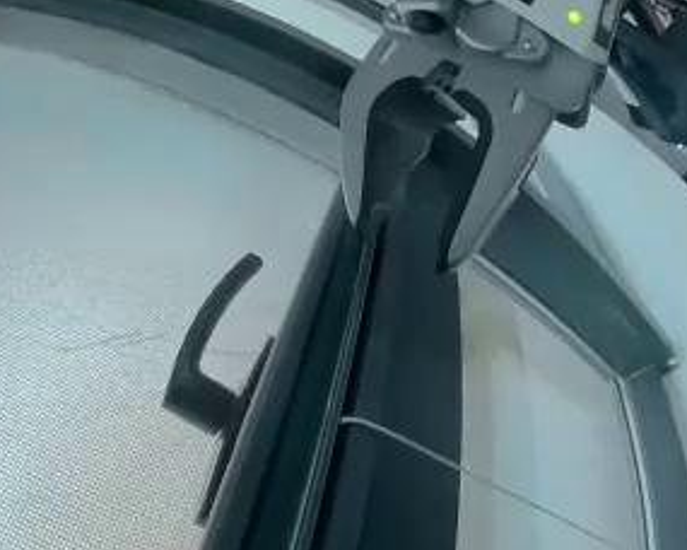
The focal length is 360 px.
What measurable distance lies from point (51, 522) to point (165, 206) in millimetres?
253

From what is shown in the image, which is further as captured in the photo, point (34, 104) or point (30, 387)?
point (34, 104)

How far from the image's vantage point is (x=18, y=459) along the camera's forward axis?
12.2cm

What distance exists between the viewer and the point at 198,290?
25.1cm

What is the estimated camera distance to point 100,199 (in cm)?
26.4

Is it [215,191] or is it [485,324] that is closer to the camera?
[215,191]

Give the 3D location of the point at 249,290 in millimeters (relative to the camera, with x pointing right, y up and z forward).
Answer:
(-71, -10, 273)

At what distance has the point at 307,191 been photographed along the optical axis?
417 millimetres

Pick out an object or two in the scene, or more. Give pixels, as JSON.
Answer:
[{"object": "bar", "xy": [338, 416]}]

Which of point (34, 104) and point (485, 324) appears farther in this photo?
point (485, 324)

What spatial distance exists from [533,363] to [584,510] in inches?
8.72

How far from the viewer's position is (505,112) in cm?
17.6

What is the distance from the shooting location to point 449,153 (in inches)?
18.96

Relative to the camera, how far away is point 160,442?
0.548 feet

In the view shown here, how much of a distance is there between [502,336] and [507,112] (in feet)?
1.300

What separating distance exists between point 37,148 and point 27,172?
3.9 cm

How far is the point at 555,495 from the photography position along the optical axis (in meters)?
0.366

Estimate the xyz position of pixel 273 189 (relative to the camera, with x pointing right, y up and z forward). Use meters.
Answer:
(-0.071, 0.091, 0.388)
